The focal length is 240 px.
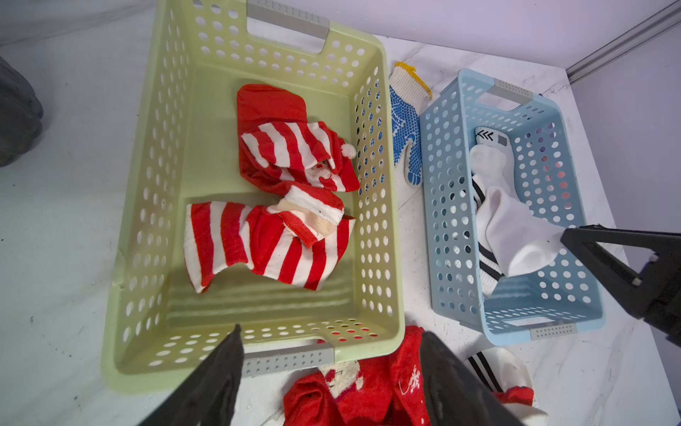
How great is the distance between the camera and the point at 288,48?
26.2cm

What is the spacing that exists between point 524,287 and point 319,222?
358 millimetres

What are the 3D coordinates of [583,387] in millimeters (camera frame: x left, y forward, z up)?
(-398, 381, -265)

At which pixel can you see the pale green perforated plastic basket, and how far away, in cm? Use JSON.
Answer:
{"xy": [158, 184], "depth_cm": 19.4}

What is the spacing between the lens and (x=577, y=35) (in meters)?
0.489

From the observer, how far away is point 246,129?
0.269 metres

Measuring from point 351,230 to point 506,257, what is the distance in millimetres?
197

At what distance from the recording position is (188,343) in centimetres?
19.1

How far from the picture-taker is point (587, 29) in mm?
478

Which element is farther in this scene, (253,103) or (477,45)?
(477,45)

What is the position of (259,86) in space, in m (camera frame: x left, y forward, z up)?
(0.087, 0.273, 0.131)

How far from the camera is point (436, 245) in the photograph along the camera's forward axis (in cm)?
31.0

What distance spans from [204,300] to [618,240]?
0.378 m

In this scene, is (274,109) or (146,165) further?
(274,109)

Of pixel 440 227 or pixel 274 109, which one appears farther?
pixel 440 227

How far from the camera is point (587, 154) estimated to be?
1.728ft

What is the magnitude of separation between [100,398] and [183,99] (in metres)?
0.256

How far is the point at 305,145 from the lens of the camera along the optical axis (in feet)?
0.849
